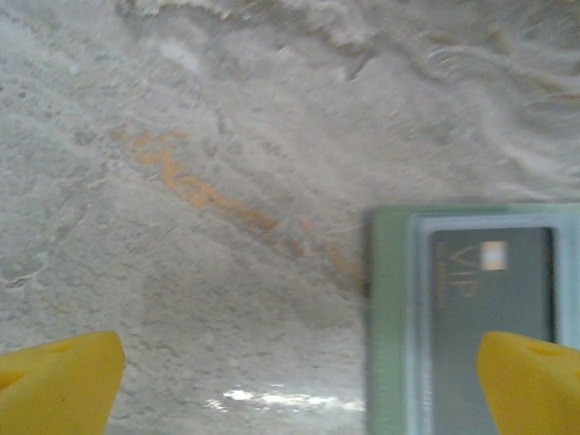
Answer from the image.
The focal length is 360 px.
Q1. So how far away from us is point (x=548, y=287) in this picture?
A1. 5.5 inches

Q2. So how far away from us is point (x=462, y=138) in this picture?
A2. 5.8 inches

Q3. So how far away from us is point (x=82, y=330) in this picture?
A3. 5.2 inches

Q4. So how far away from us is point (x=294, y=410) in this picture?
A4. 5.5 inches

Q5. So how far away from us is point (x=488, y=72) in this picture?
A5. 5.9 inches

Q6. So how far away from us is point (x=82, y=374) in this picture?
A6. 3.1 inches

